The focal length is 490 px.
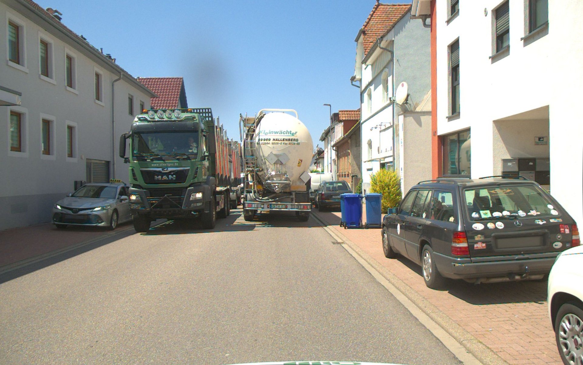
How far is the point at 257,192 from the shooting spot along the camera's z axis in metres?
16.6

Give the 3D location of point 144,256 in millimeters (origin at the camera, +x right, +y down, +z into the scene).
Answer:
(-3159, 1526, 10168)

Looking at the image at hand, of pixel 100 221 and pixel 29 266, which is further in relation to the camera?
pixel 100 221

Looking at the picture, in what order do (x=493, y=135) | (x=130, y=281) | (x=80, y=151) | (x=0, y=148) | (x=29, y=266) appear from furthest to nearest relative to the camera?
(x=80, y=151) → (x=0, y=148) → (x=493, y=135) → (x=29, y=266) → (x=130, y=281)

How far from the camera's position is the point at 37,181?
16.8 metres

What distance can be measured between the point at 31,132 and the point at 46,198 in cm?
236

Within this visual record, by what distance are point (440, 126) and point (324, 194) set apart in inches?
343

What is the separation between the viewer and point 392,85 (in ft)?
73.5

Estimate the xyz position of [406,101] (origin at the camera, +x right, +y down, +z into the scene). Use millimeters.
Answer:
(4893, -3312, 21834)

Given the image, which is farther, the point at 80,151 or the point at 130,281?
the point at 80,151

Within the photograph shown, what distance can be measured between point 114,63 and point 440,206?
22701 millimetres

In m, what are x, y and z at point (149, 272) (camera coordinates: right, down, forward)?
(-2.46, 1.48, 8.22)

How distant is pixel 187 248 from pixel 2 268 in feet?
12.0

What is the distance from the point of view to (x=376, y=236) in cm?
1321

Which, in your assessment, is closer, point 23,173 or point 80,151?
point 23,173

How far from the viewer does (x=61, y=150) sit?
1870 centimetres

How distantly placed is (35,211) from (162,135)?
4877mm

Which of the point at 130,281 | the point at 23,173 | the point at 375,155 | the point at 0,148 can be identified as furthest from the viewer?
the point at 375,155

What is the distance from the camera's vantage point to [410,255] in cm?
804

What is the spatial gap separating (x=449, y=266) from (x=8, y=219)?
1386 centimetres

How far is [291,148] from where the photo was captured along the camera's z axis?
16.3 meters

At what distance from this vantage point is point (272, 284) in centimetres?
727

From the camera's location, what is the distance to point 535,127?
12.0 metres
